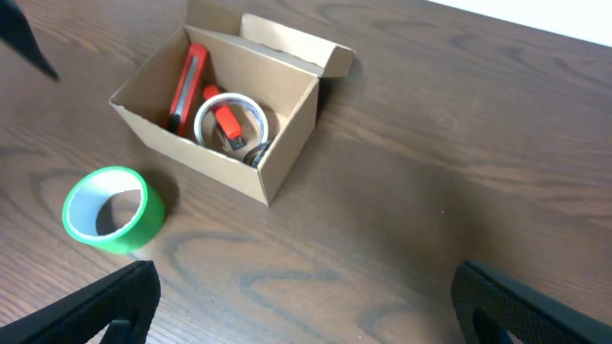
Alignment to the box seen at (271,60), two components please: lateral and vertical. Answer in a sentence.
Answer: 4.1 cm to the left and 3.7 cm up should do it.
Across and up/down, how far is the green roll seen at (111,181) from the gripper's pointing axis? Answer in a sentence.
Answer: To line the gripper up with the green roll seen at (111,181) in its own frame, it should move 23.1 cm to the left and 9.3 cm down.
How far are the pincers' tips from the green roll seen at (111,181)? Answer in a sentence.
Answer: It measures 35.7 cm.
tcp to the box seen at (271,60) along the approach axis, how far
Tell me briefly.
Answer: 32.4 cm along the approach axis.
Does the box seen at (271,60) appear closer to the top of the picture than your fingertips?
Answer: Yes.
